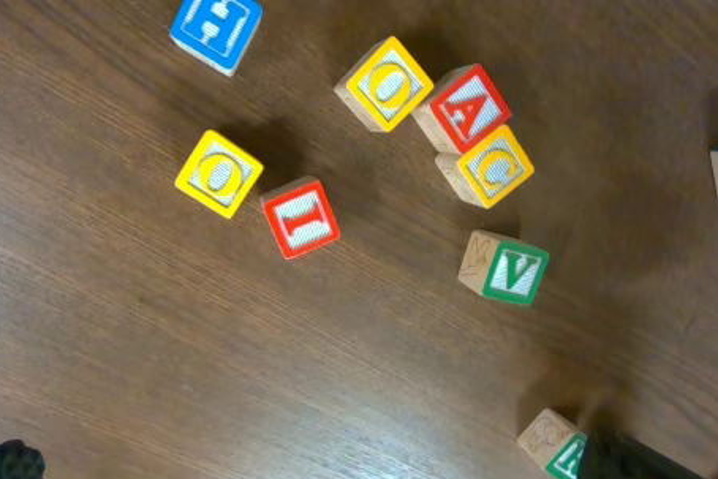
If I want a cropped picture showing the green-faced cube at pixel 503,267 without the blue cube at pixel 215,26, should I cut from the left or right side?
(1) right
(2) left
2
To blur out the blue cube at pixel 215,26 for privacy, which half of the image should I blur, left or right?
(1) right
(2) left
2
